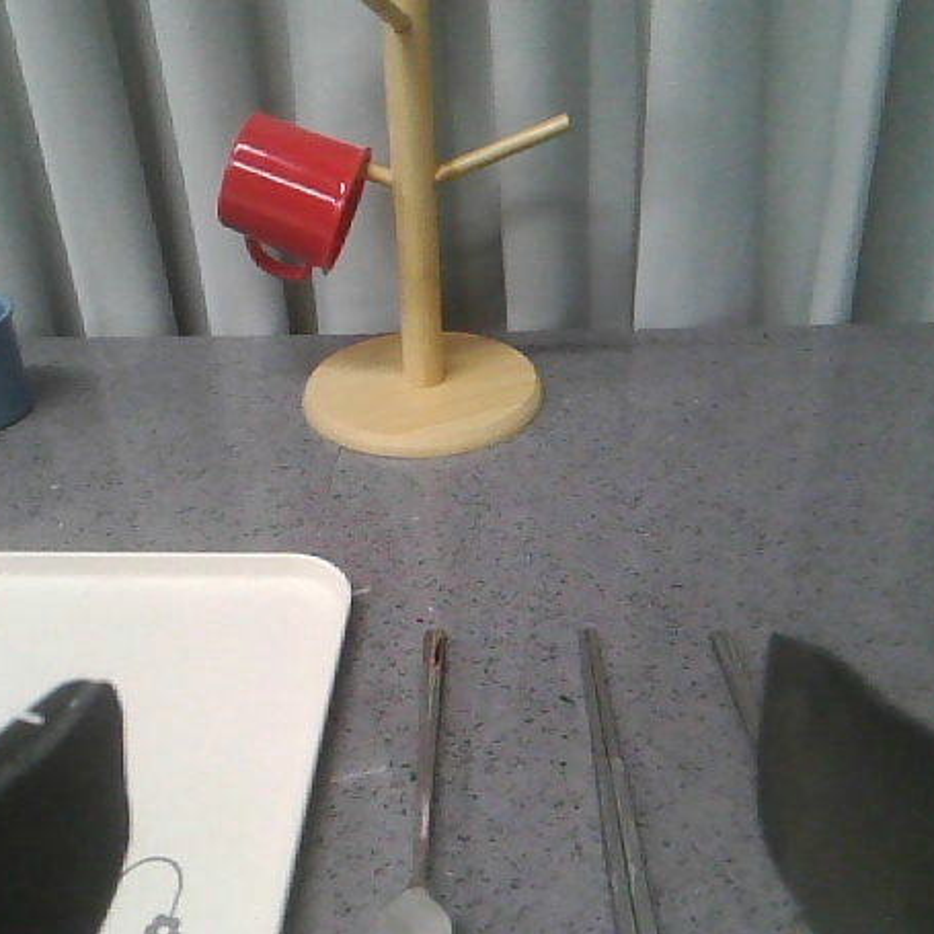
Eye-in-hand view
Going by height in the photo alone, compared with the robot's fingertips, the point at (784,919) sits lower.
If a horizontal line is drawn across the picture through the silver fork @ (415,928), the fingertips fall above it.
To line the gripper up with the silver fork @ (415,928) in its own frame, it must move 7.2 in down.
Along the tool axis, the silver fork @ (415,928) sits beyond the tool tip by 6.2 in.
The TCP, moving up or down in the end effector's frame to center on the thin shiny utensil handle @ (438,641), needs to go 6.1 in down.
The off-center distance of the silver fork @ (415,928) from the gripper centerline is 0.3 in to the left.
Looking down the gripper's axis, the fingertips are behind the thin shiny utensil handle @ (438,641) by 11.4 in.
